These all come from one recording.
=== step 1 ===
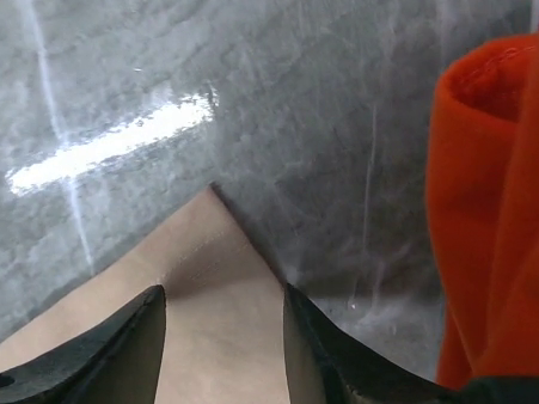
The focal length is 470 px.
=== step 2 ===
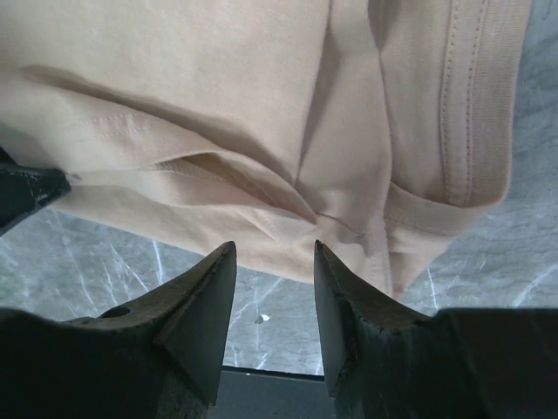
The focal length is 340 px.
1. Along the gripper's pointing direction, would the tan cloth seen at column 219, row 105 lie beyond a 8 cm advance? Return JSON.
{"result": false}
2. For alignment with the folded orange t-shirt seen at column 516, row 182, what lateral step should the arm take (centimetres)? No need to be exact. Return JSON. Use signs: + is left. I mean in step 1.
{"left_cm": -5}
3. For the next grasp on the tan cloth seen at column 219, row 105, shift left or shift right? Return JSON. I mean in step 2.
{"result": "left"}
